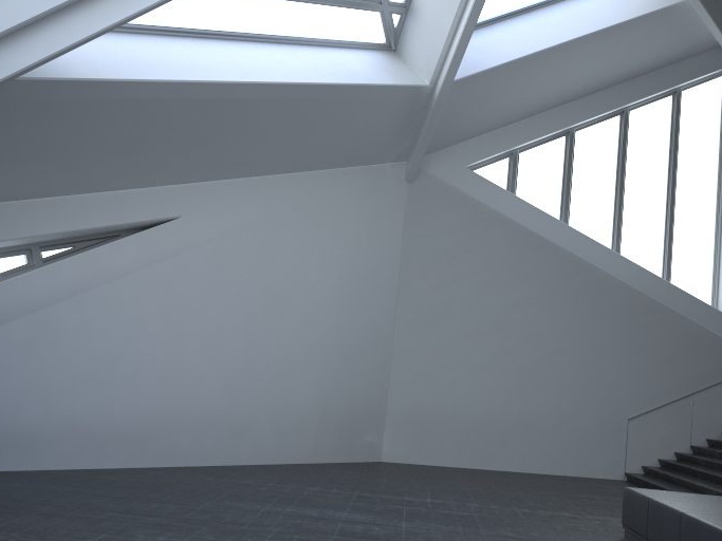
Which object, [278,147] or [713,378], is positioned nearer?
[278,147]

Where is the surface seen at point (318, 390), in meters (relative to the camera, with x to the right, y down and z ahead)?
(-0.74, 2.12, 16.63)

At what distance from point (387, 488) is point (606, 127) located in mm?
10888

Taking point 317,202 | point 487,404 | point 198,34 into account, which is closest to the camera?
point 198,34

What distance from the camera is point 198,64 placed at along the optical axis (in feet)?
42.4

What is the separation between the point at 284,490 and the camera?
12.2 m

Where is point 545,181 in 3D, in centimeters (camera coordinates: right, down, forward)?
(404, -195, 2032)

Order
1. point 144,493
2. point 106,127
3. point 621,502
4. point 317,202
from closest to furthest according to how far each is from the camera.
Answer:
point 144,493
point 106,127
point 621,502
point 317,202

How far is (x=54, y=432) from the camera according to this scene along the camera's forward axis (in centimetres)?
1210

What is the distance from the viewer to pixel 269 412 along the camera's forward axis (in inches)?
612

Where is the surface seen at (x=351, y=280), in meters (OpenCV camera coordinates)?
(-0.17, 0.19, 17.39)

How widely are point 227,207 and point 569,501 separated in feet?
22.8

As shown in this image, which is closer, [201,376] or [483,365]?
[201,376]

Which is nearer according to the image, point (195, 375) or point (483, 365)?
point (195, 375)

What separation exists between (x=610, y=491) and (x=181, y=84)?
10135 mm

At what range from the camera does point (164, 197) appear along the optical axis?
1385 centimetres

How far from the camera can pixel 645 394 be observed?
19.7m

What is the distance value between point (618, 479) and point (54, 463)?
1195 centimetres

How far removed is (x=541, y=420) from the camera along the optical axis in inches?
753

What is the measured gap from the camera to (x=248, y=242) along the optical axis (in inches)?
593

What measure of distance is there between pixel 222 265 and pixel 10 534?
7317 millimetres

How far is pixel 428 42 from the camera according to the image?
1663cm

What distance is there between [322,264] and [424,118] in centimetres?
353
